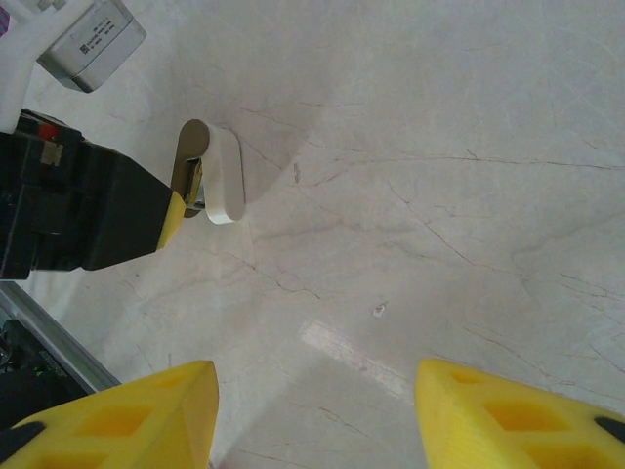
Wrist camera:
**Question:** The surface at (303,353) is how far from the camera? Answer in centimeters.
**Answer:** 23.5

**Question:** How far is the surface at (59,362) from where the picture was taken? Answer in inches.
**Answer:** 14.7

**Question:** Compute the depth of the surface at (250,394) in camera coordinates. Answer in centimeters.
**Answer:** 25.6

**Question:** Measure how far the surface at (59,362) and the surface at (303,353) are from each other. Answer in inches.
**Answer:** 11.1

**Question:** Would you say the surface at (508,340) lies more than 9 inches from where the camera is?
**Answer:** No

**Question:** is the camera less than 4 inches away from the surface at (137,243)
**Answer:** No

